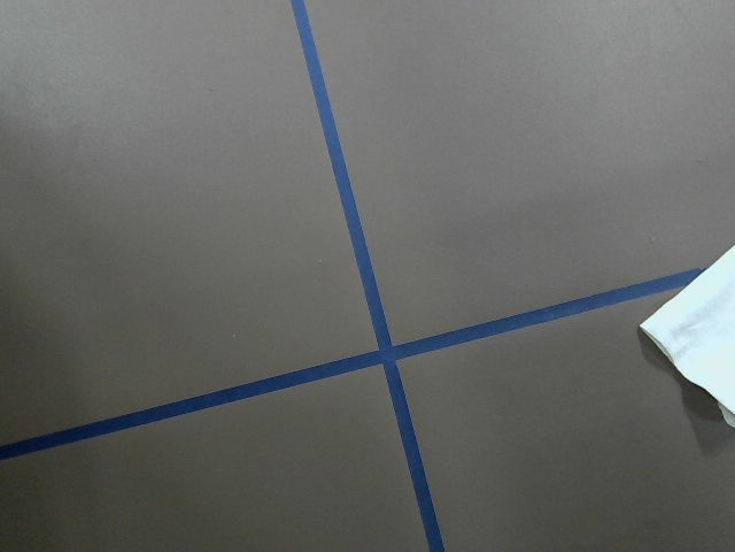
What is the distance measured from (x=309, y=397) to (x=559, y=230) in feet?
0.716

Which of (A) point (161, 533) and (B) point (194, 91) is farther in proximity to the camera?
(B) point (194, 91)

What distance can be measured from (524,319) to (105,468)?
32.1cm

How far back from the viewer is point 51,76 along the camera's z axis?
0.422 meters

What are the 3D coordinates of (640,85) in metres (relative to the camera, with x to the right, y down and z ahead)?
(0.204, -0.145, 0.400)

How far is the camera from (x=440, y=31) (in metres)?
0.412

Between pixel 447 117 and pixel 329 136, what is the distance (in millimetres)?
91

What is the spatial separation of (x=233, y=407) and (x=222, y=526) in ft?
0.269

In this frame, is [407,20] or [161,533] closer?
[161,533]

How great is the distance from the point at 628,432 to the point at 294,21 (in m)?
0.393

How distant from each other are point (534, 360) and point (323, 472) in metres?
0.169

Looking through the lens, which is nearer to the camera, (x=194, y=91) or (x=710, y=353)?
(x=710, y=353)

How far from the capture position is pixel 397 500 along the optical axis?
37.3 cm

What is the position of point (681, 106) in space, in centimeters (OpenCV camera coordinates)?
(23.3, -12.9, 39.7)

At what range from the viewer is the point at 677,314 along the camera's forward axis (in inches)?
14.73

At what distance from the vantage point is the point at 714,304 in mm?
375

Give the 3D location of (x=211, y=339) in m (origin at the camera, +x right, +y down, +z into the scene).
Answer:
(-0.115, 0.045, 0.392)

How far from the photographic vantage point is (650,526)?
36.3cm

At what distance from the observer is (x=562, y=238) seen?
15.32 inches

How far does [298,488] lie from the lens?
377 mm

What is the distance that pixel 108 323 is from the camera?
15.64 inches
